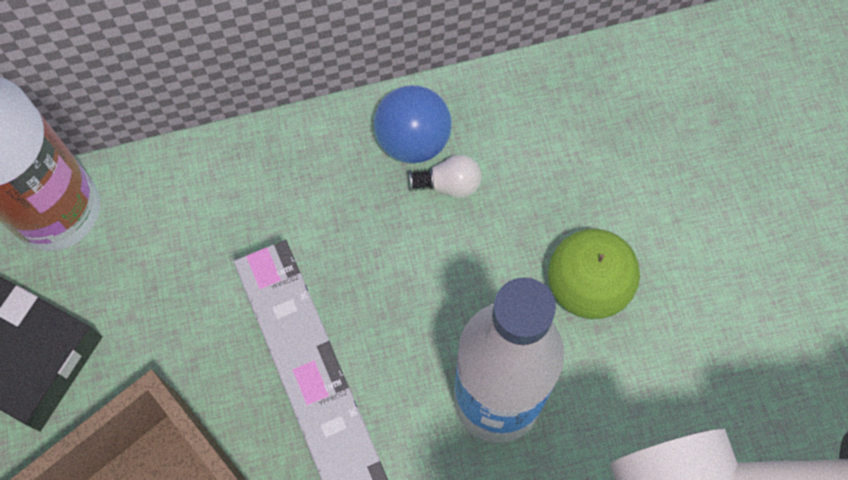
the ball at (412, 124) ↔ the spot at (60, 453) distance (millimetres)	315
the bottle at (508, 362) depth estimate (millimetres)	558
line length the bottle at (508, 362) to the spot at (227, 93) (millimetres)	706
the bulb at (449, 177) distance to camera (millimetres)	756
the ball at (412, 124) range from camera (millimetres)	742
camera range to the spot at (60, 453) (millimetres)	646
